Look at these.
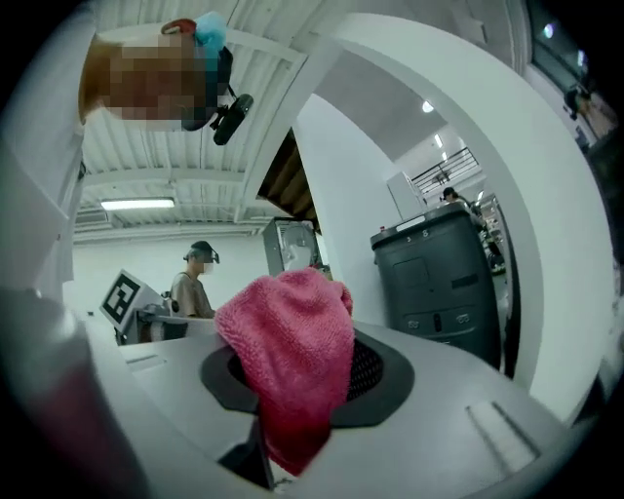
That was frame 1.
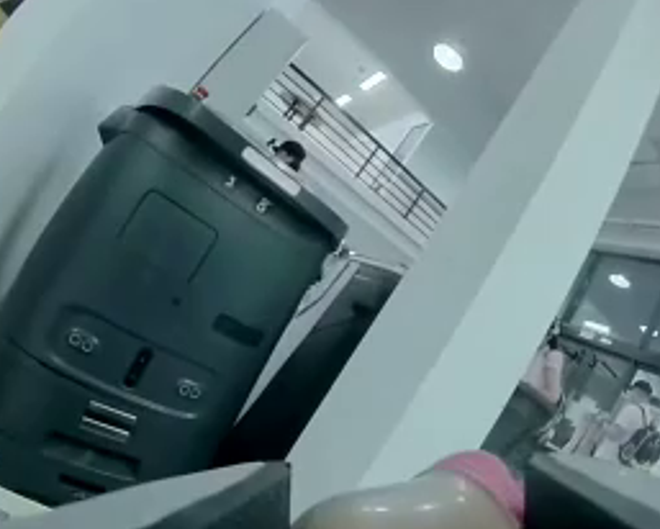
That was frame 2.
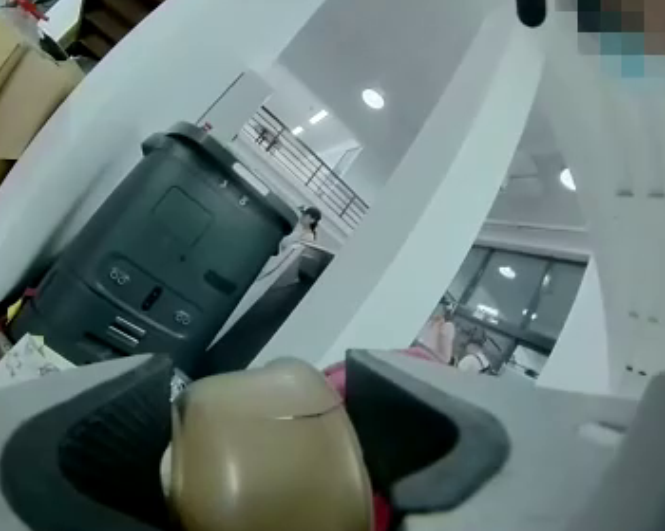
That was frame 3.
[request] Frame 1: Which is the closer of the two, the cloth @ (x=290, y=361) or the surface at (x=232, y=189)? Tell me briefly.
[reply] Pretty sure it's the cloth @ (x=290, y=361).
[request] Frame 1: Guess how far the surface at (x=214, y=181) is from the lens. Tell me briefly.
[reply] It's roughly 1.77 meters from the lens.
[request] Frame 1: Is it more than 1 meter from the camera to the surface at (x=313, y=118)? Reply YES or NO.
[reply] YES
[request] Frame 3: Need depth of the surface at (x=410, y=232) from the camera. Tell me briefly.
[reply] Roughly 0.69 meters from the viewpoint.
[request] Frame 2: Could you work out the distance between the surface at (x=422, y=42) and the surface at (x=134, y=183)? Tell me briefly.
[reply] It's about 5.36 meters.
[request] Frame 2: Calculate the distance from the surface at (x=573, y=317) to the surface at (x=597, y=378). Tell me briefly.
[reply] My estimate is 1.29 meters.
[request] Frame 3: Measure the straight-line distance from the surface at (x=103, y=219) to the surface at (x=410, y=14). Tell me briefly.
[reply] Best guess: 4.67 meters.
